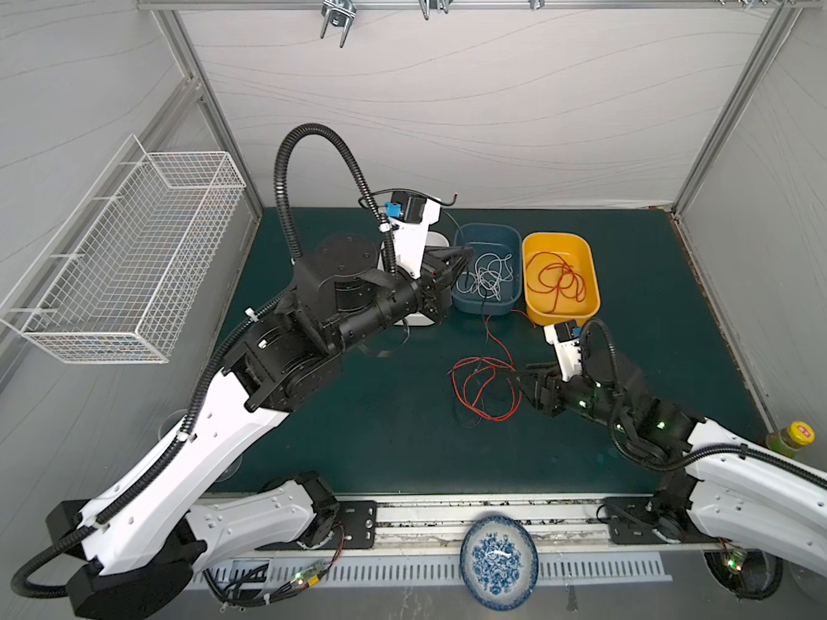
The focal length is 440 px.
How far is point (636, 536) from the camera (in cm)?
74.1
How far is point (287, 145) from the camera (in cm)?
36.9
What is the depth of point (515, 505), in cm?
77.7
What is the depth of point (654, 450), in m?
0.583
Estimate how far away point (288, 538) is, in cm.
61.3
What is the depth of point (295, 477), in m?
0.659
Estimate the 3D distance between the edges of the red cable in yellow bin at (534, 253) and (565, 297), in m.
0.138
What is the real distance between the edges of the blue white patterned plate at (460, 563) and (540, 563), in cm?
12.3
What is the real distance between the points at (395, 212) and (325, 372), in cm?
17.2
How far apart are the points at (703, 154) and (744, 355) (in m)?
0.499
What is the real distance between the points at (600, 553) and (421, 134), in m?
0.919
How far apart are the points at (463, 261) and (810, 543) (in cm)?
51.6
